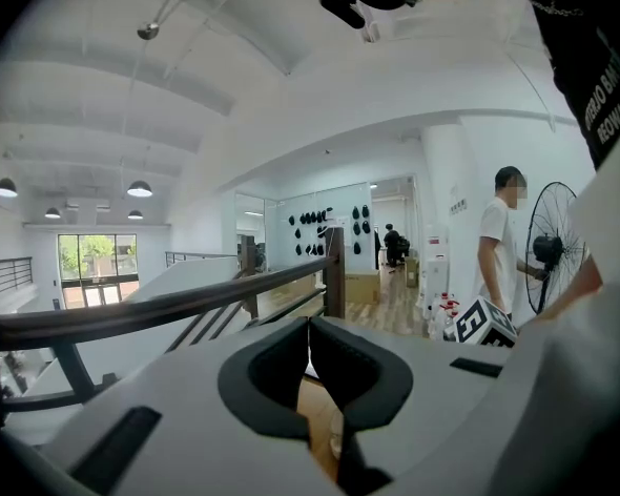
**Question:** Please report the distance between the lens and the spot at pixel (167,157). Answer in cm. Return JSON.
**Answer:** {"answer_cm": 282.9}

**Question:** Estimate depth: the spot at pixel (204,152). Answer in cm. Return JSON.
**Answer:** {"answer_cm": 270.7}

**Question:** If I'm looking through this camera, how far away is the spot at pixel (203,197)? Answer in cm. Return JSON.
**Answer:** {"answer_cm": 292.3}

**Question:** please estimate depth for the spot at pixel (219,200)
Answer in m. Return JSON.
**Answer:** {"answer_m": 2.779}

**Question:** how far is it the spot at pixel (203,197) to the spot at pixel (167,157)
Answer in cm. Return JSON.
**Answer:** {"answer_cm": 179.1}

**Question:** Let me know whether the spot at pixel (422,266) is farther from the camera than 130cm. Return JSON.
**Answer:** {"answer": true}

